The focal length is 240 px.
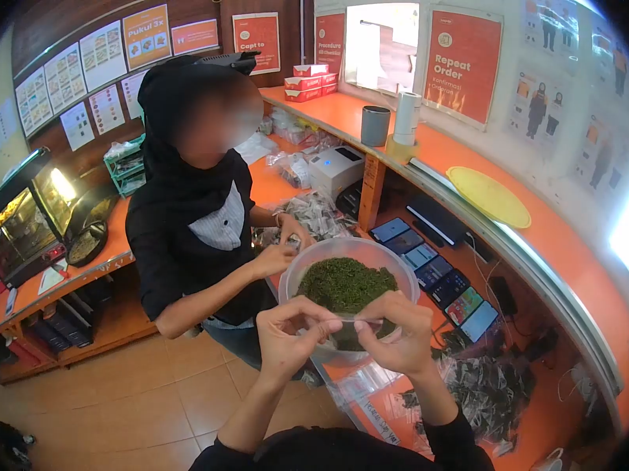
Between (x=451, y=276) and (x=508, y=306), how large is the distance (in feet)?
0.827

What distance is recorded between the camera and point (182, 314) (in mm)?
405

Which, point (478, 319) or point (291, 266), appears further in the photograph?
point (478, 319)

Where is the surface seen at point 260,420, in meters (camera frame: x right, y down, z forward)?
(-0.076, 0.265, 0.266)

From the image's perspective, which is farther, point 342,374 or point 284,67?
point 284,67

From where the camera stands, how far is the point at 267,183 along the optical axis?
1068mm

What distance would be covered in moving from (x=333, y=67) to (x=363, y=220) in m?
0.988

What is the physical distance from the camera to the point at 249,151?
1294 millimetres

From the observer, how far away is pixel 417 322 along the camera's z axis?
22.7 centimetres

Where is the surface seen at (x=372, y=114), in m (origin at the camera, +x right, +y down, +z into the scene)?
(0.168, -0.349, 0.619)

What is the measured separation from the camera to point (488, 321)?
56.9 cm

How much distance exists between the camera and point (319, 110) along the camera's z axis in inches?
50.56

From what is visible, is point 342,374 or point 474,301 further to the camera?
point 474,301

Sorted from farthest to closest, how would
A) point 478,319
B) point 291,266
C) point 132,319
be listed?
1. point 132,319
2. point 478,319
3. point 291,266

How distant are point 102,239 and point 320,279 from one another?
117.3 centimetres

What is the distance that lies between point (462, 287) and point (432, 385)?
540mm

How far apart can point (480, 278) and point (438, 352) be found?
0.331m

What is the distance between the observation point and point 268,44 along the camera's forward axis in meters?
1.252

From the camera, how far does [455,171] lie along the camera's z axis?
53.2cm

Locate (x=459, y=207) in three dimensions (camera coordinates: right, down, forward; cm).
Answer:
(33.6, -6.7, 48.6)

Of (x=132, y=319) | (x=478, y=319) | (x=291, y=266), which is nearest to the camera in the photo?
(x=291, y=266)

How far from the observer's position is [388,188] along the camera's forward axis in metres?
1.039

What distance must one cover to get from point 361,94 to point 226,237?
114.1 centimetres
